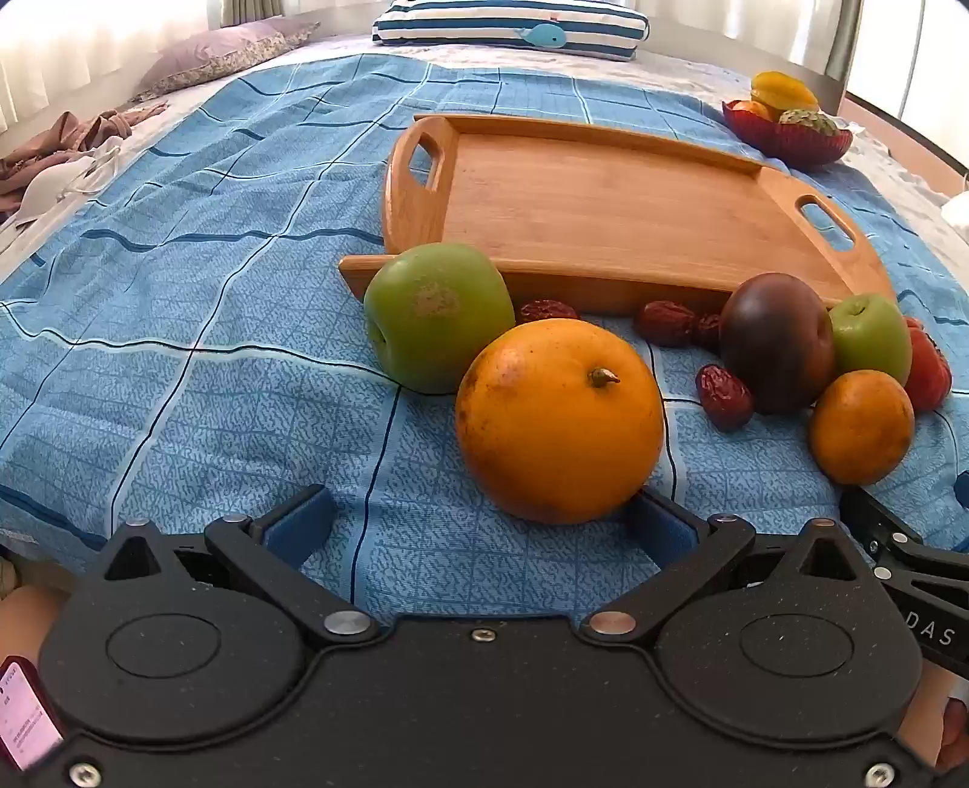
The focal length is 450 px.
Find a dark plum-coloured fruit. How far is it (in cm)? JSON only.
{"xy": [774, 342], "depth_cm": 16.0}
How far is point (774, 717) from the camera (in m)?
0.034
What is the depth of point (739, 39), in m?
1.129
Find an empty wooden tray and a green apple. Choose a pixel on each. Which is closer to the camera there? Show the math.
Empty wooden tray: pixel (606, 206), depth ~ 28.6 cm
Green apple: pixel (439, 315), depth ~ 15.0 cm
Depths: 15.0 < 28.6
Closer: green apple
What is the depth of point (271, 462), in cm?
15.1
